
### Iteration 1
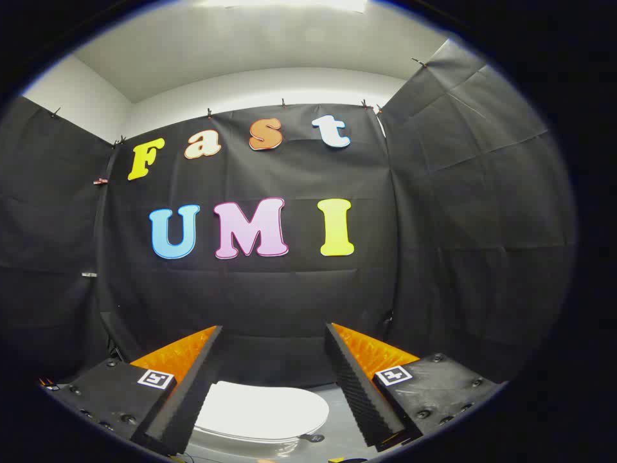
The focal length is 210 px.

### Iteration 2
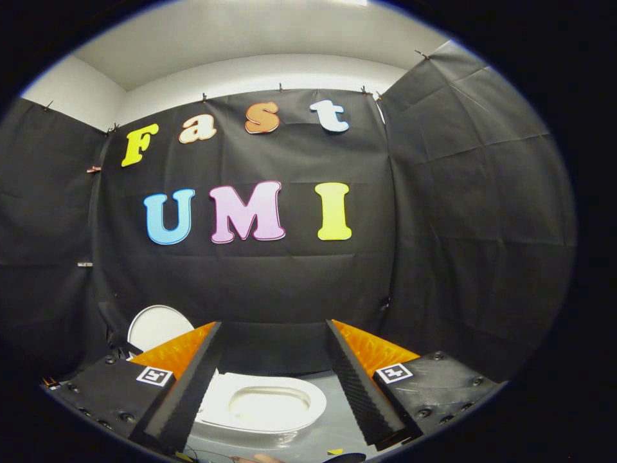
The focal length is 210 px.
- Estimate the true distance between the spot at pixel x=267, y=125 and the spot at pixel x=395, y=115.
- approximately 72.4 centimeters
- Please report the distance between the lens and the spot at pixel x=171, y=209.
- approximately 95.0 centimeters
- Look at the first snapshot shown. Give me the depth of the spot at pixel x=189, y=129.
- approximately 111.5 centimeters
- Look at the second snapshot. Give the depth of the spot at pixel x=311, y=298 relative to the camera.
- approximately 95.2 centimeters
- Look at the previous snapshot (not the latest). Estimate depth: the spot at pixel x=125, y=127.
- approximately 117.2 centimeters
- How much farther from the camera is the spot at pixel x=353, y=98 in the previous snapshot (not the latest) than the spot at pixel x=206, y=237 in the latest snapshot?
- 27.4 centimeters
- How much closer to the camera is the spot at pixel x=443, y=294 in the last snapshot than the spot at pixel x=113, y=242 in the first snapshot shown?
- 22.3 centimeters
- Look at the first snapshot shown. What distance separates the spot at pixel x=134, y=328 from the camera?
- approximately 82.6 centimeters
